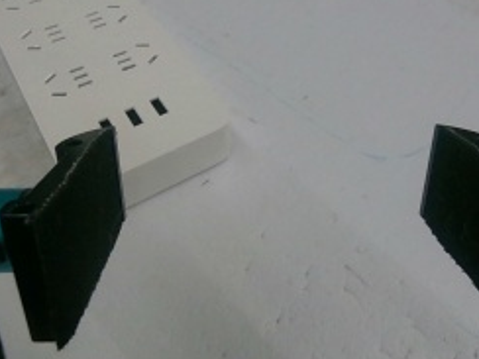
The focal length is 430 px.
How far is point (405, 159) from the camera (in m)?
0.243
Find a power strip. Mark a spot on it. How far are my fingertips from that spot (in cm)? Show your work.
Where the fingertips would meet: pixel (272, 200), depth: about 11.2 cm
Power strip: pixel (103, 69), depth: about 23.2 cm
Ahead = object depth - fingertip depth = 23.2 - 11.2 = 12.0 cm
Right of the fingertips: about -8.3 cm
Down from the fingertips: about -6.5 cm
Distance = sqrt(ahead^2 + right^2 + down^2) = sqrt(12.0^2 + (-8.3)^2 + (-6.5)^2) = 16.0 cm
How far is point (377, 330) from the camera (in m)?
0.189
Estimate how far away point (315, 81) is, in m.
0.276
